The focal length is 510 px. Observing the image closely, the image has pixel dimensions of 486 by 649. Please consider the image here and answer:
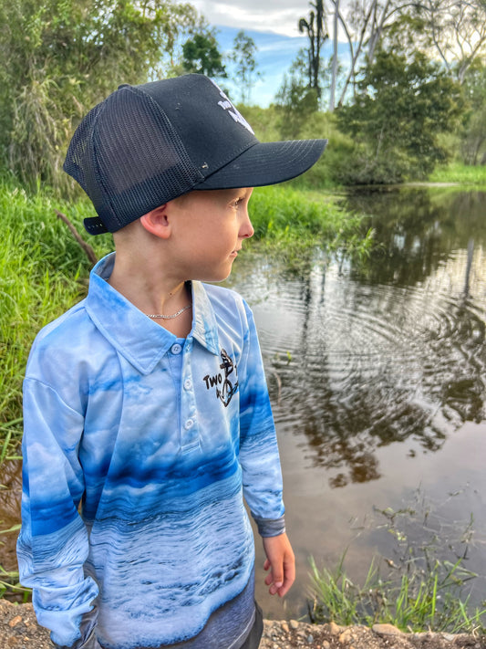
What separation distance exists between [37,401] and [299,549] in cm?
183

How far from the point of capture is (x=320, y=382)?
148 inches

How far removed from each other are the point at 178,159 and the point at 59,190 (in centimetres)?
566

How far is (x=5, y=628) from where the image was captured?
5.26 ft

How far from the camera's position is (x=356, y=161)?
20.0m

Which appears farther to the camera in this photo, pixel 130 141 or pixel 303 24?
pixel 303 24

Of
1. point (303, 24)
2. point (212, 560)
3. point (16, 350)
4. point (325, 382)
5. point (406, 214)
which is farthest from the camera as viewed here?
point (303, 24)

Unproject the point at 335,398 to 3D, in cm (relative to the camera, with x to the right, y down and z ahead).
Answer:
(65, 52, 357)

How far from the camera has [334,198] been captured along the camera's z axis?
14.6 meters

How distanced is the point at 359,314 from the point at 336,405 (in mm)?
1866

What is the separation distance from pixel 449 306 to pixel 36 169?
503 cm

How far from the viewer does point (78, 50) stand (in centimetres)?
655

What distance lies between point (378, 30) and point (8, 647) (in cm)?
3110

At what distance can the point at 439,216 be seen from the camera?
12.2m

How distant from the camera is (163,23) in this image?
6.76m

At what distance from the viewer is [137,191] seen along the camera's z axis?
2.92ft

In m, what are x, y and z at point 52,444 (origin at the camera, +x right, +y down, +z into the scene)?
(-0.31, 0.20, 0.83)

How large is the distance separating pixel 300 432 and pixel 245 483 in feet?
6.80

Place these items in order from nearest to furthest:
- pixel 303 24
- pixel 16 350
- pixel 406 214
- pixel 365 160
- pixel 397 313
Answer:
pixel 16 350 → pixel 397 313 → pixel 406 214 → pixel 365 160 → pixel 303 24

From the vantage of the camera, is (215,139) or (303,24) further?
(303,24)

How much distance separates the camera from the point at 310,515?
252 centimetres

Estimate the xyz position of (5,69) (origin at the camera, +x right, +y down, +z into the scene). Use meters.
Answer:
(-2.84, -3.03, 6.05)

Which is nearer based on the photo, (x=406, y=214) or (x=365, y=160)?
(x=406, y=214)
